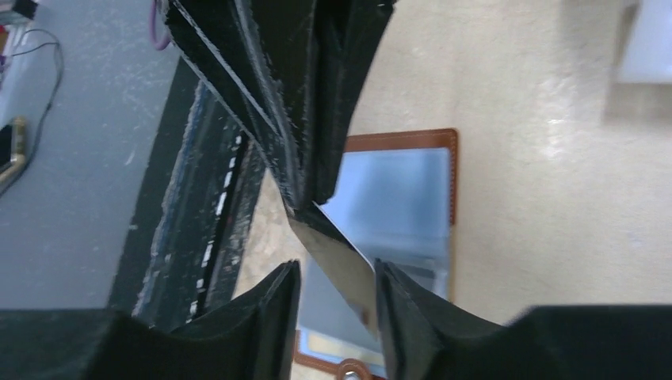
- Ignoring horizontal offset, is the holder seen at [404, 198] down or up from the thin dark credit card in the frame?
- Up.
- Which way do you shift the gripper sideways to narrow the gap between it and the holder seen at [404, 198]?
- Right.
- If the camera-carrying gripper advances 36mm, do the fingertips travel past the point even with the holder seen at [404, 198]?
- No.
